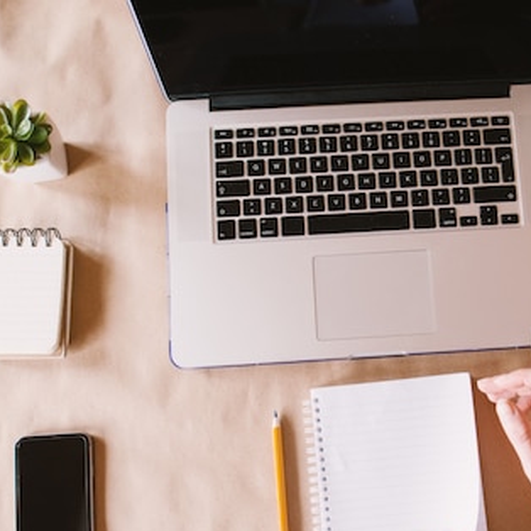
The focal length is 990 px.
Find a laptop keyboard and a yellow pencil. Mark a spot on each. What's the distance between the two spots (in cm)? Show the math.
Laptop keyboard: pixel (366, 176), depth ≈ 90.1 cm
Yellow pencil: pixel (283, 514), depth ≈ 87.8 cm
Gap across the image ≈ 31.2 cm
Depth gap = 90.1 − 87.8 = 2.3 cm
Total distance = √(gap across the image² + depth gap²) = √(31.2² + 2.3²) = 31.3 cm
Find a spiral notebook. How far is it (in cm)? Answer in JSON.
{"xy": [394, 486], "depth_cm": 87.9}
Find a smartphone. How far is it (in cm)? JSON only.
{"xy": [54, 514], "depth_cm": 87.8}
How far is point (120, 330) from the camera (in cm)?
90.9
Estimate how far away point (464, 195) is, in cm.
90.1
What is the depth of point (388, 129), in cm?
90.8
